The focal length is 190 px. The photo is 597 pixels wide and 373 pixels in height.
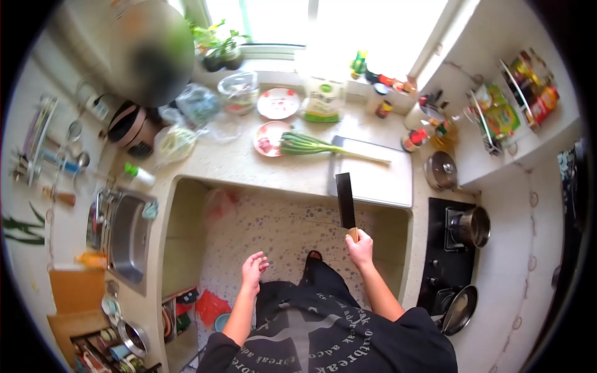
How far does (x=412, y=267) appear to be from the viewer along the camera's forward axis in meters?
0.70

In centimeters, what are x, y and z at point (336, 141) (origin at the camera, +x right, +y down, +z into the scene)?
(21.0, -19.7, 90.7)

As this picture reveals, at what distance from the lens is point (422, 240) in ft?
2.43

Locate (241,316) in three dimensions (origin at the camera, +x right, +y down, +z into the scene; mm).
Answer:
(-144, 378, 429)

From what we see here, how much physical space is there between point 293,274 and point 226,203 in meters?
0.77

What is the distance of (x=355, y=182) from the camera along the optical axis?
2.679 feet

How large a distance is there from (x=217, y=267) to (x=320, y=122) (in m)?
1.39

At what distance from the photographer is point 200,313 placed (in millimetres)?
1181

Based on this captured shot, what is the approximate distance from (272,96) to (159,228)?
35.23 inches

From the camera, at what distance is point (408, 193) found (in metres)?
0.80

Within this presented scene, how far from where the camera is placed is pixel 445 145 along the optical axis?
83.1 cm

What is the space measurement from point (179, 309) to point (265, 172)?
120.6cm

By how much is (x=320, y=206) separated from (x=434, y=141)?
3.361 feet

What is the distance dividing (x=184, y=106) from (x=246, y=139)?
400 mm

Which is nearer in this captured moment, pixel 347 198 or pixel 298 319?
pixel 298 319

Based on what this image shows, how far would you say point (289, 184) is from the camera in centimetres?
82.1

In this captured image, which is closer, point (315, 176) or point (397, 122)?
point (315, 176)

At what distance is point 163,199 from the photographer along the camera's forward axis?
2.634 ft

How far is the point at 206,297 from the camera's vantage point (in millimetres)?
1278

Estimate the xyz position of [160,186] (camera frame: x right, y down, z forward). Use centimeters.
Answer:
(-67.5, 2.1, 80.7)

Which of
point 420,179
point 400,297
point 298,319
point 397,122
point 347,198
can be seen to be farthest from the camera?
point 397,122

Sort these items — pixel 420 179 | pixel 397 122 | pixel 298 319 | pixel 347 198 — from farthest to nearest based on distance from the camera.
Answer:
1. pixel 397 122
2. pixel 420 179
3. pixel 347 198
4. pixel 298 319

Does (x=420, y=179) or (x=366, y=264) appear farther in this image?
(x=420, y=179)
